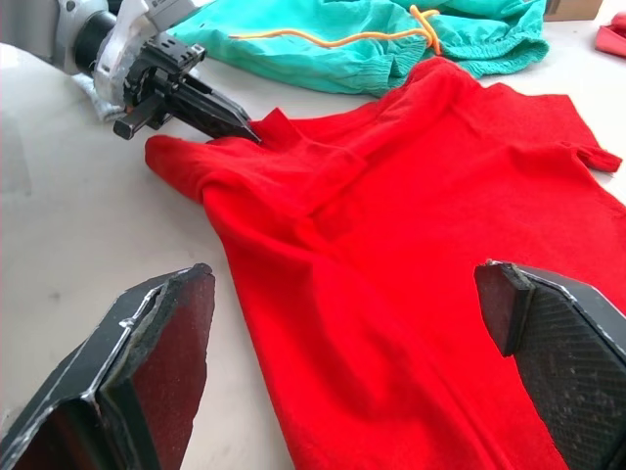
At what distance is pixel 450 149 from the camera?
277mm

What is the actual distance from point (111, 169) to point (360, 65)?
0.755 feet

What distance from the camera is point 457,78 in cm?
31.0

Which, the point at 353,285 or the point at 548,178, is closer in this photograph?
the point at 353,285

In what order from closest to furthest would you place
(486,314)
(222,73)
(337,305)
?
(486,314) < (337,305) < (222,73)

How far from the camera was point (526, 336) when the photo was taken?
8.2 centimetres

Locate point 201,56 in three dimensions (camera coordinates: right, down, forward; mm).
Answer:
(-89, -140, 301)

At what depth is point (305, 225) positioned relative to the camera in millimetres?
219

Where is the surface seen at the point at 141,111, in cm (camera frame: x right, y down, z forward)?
(-12.3, -8.8, 27.3)

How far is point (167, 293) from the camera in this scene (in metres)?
0.07

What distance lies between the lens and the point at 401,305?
18.3 centimetres

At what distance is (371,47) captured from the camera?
35.8 cm

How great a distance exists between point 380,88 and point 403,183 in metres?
0.14

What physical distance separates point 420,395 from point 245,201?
13.7 centimetres

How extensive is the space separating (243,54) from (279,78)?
0.195ft

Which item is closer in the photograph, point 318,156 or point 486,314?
point 486,314

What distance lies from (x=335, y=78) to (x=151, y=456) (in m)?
0.35

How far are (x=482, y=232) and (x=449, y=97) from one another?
14.3 cm

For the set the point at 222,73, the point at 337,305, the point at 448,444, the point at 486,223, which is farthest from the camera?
the point at 222,73

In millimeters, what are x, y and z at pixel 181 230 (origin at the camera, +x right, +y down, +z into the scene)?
(-78, -2, 227)

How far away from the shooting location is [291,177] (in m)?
0.25

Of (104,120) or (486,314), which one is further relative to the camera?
(104,120)

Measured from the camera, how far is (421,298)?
0.18m
